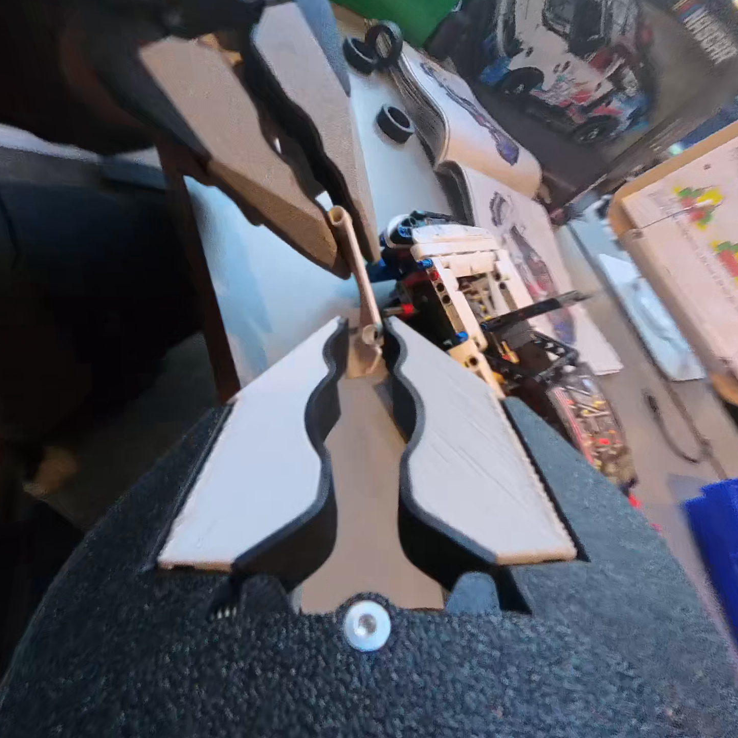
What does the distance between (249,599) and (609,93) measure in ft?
2.168

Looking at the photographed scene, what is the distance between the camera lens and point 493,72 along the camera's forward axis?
625 mm

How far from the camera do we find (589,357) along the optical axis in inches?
18.16

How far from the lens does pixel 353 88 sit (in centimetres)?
44.0

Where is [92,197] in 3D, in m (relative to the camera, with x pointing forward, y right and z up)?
(0.350, -0.239, 0.148)

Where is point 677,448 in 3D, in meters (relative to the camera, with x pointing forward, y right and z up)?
(0.482, 0.362, -0.093)

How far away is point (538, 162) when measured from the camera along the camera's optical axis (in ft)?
1.894

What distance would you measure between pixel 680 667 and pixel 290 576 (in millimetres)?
56

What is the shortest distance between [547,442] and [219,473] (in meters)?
0.066

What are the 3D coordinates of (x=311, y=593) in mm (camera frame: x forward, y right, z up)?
(190, -27, -103)

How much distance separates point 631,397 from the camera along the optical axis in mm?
482

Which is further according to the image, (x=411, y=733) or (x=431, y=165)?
(x=431, y=165)

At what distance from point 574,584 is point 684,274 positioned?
0.618 metres

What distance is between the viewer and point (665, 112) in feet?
1.497

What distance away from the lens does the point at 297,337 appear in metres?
0.251

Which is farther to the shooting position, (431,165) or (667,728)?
(431,165)

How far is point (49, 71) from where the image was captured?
0.670 ft

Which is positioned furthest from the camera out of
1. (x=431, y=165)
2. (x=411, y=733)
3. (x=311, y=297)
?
(x=431, y=165)

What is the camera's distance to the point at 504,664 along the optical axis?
1.92 inches

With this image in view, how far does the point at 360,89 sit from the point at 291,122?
1.168ft

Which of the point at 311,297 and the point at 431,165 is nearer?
the point at 311,297

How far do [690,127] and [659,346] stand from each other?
28.8 cm

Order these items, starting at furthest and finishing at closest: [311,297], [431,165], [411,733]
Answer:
[431,165]
[311,297]
[411,733]
